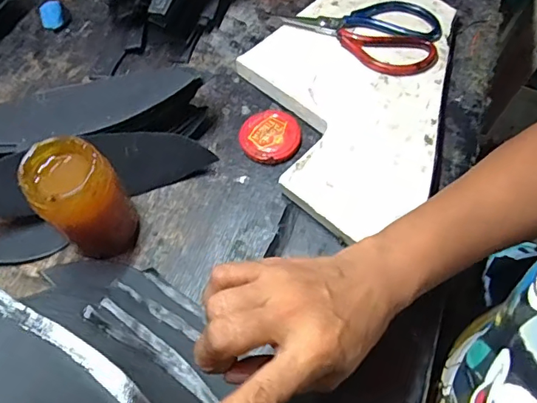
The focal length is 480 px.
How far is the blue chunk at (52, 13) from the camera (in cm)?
55.9
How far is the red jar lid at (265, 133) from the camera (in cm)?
47.6
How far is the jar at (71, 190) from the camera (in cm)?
38.4
